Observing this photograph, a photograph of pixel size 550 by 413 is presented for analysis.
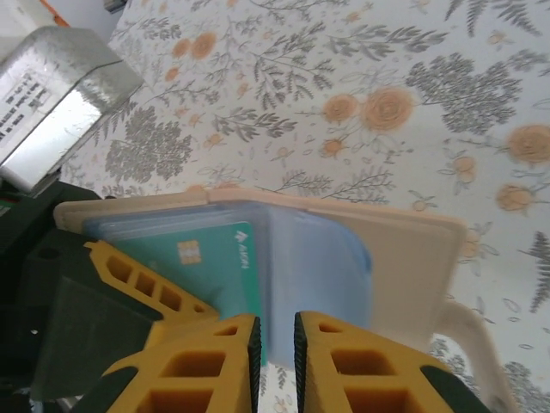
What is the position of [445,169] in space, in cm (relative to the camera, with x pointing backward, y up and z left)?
(-24.7, 2.6, -12.5)

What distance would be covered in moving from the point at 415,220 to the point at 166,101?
1.264 feet

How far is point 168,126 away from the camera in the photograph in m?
0.415

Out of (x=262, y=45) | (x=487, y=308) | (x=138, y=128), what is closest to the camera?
(x=487, y=308)

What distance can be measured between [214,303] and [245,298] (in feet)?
0.046

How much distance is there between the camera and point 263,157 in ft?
1.086

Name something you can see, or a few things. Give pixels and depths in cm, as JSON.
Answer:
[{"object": "gold chip", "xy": [189, 252], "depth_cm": 14.1}]

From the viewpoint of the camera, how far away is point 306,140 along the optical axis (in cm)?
31.3

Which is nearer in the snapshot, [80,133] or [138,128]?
[80,133]

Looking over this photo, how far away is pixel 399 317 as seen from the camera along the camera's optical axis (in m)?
0.142

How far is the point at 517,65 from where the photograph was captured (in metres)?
0.243

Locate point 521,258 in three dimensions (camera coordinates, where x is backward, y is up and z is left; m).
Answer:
(-0.211, -0.033, -0.154)

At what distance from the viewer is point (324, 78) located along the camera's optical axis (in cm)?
32.2

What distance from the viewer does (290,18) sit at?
0.365 metres

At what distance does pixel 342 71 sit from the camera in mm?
314

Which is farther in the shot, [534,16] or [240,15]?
[240,15]

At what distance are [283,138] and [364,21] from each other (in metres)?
0.134

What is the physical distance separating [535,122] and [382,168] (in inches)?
4.09
